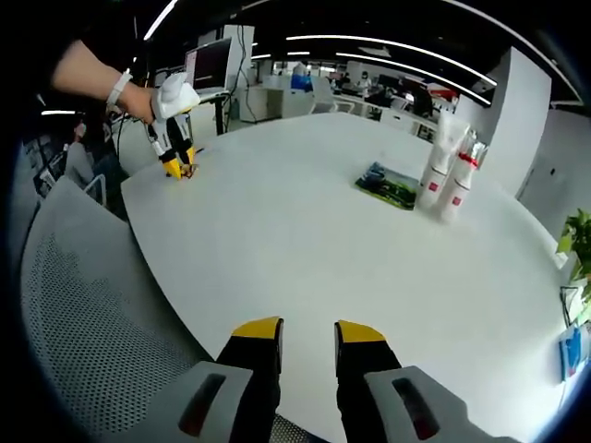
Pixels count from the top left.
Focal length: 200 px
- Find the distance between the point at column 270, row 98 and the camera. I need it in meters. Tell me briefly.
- 2.924 metres or so.
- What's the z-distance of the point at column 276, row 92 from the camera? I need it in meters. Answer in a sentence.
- That's 2.826 metres.
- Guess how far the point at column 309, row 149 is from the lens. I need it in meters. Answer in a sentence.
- It's 0.445 metres away.
